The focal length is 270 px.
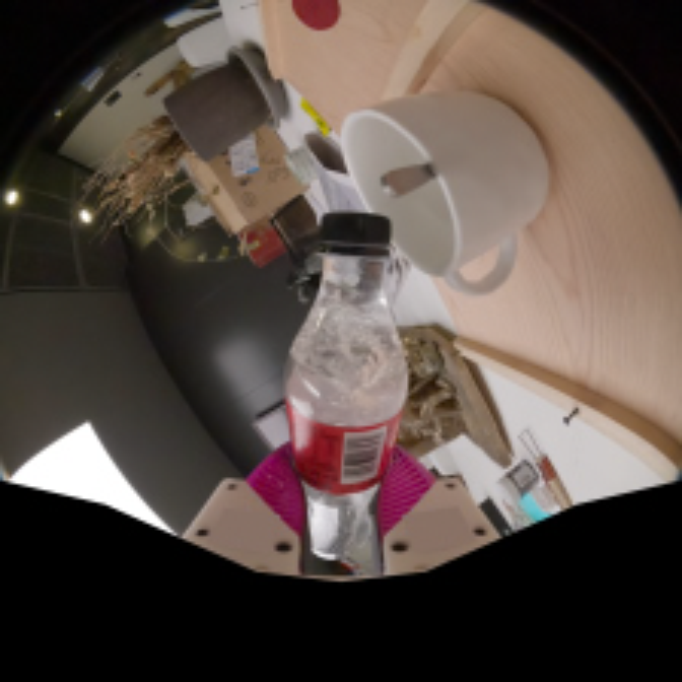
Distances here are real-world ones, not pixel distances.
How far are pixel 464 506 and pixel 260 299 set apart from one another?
2447mm

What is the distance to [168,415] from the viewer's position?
2.032m

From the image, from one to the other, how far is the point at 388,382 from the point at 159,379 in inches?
110.17

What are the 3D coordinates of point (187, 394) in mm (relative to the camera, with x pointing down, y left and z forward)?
(572, 1626, 2400)

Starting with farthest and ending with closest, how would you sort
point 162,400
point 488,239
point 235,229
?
point 162,400, point 235,229, point 488,239

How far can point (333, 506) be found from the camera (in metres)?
0.115

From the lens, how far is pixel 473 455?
686 mm

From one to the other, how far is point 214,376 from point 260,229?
147.5 centimetres

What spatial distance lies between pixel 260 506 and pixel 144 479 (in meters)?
2.138

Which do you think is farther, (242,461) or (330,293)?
(242,461)

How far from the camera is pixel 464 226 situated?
0.253 feet

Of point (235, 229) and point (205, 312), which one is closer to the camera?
point (235, 229)

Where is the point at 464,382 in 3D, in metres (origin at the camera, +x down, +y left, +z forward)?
(0.061, -0.173, 0.348)

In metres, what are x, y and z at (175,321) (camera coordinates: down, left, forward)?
(-0.186, 1.701, 2.310)

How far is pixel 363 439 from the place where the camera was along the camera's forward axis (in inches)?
3.71

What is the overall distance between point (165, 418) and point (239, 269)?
1.567 metres

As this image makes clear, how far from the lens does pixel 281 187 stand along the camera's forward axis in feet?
2.151

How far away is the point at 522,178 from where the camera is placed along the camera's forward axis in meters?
0.072

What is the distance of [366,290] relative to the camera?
0.301ft

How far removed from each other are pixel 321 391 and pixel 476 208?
83mm

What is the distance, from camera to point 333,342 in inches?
3.63

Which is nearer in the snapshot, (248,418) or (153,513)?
(153,513)

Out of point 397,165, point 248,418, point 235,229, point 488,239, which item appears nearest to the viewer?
point 488,239
